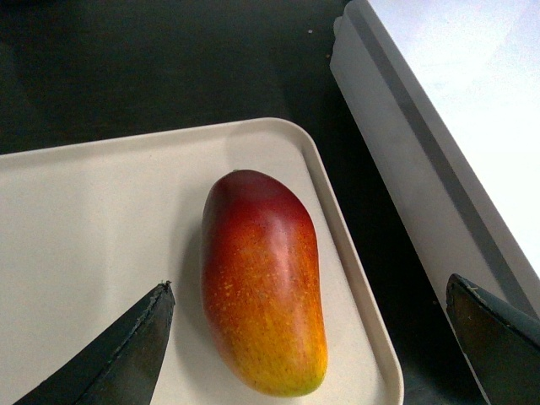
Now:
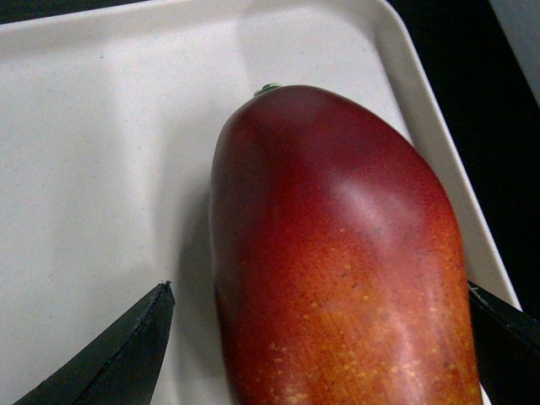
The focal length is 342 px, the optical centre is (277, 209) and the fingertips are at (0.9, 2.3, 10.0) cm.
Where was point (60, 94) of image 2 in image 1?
[126, 174]
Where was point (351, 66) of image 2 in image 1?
[288, 163]
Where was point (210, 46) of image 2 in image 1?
[208, 152]
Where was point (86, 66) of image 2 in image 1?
[141, 160]
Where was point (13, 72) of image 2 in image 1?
[103, 162]
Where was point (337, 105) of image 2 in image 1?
[263, 177]
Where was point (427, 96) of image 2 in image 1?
[324, 177]
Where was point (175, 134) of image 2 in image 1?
[186, 195]
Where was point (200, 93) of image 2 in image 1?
[201, 174]
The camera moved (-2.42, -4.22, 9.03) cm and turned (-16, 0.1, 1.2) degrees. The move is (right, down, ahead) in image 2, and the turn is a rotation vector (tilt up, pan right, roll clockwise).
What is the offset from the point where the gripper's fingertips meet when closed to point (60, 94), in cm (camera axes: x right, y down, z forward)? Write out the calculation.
In image 1: (126, 174)
Lens distortion: small
Corrected for the turn = (126, 174) rotated by (16, -0.1, -1.2) degrees = (113, 75)
Parallax in x = 113 − 60 = 53 px
Pixels from centre = 113 − 277 = -164 px
Depth = (focal length × move right − pixels from centre × move ahead) ÷ parallax = (342 × (-2.42) − (-164) × 9.03) ÷ 53 = (-827.64 − (-1480.92)) ÷ 53 = 653.28 ÷ 53 = 12.3 cm
Right of the camera = (x − centre x) × depth ÷ focal length = (60 − 277) × 12.3 ÷ 342 = -7.8 cm
Down from the camera = (y − centre y) × depth ÷ focal length = (94 − 209) × 12.3 ÷ 342 = -4.1 cm
Offset = (right, down, depth) − fingertips = (-7.8, -4.1, 12.3) − (0.9, 2.3, 10.0) = (-8.7, -6.4, 2.3) cm
Between the fingers? no
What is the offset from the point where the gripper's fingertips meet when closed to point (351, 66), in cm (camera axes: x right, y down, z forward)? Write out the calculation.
In image 1: (288, 163)
Lens distortion: small
Corrected for the turn = (288, 163) rotated by (16, -0.1, -1.2) degrees = (286, 59)
Parallax in x = 286 − 351 = -65 px
Pixels from centre = 286 − 277 = 9 px
Depth = (focal length × move right − pixels from centre × move ahead) ÷ parallax = (342 × (-2.42) − 9 × 9.03) ÷ (-65) = (-827.64 − 81.27) ÷ (-65) = -908.91 ÷ (-65) = 14.0 cm
Right of the camera = (x − centre x) × depth ÷ focal length = (351 − 277) × 14.0 ÷ 342 = 3.0 cm
Down from the camera = (y − centre y) × depth ÷ focal length = (66 − 209) × 14.0 ÷ 342 = -5.9 cm
Offset = (right, down, depth) − fingertips = (3.0, -5.9, 14.0) − (0.9, 2.3, 10.0) = (2.1, -8.2, 4.0) cm
Between the fingers? no
